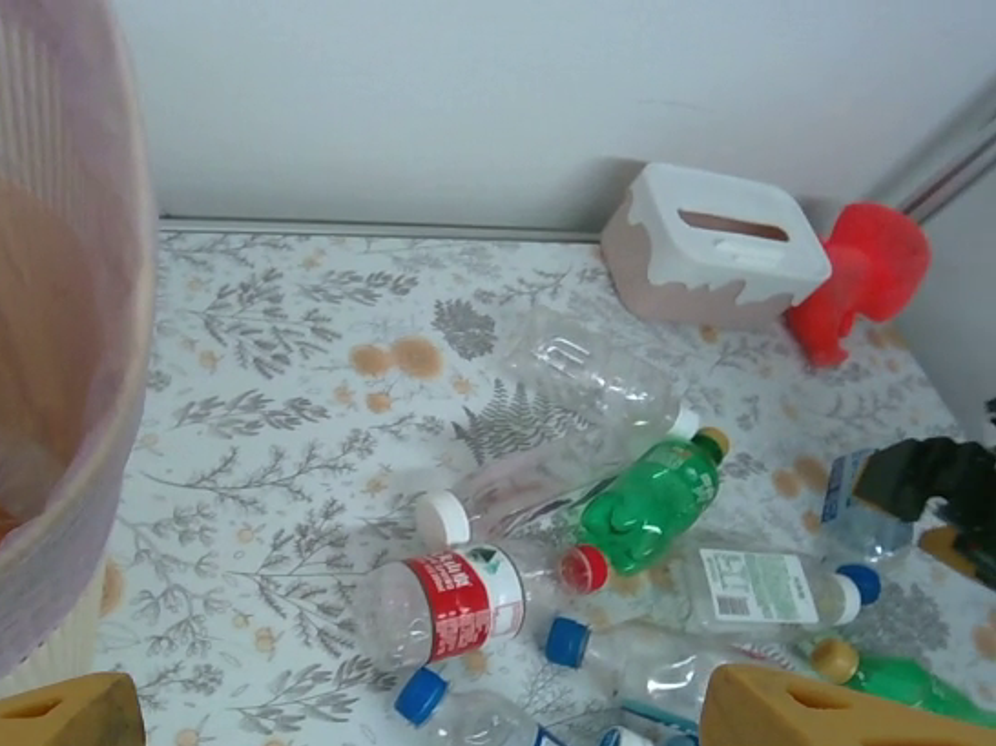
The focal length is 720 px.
Which way should the camera turn, left or right, for the bin at pixel [106, 440] to still be visible after whatever is at the centre of the current view has left the frame? Answer in JSON. -> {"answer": "left"}
After rotating this photo by 360 degrees, is the red-labelled bottle at pixel [451, 608] to the left or right of the green bottle at pixel [652, 498]? Answer in JSON. -> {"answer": "left"}
To hold on to the bin at pixel [106, 440] for as long as possible while panning, which way should the camera go, right or left? Answer in JSON. -> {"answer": "left"}
Suppose the picture is reflected across a vertical line. Would the green bottle at pixel [652, 498] then sit to the right or left of the red-labelled bottle at pixel [451, 608]? Answer in JSON. -> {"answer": "left"}
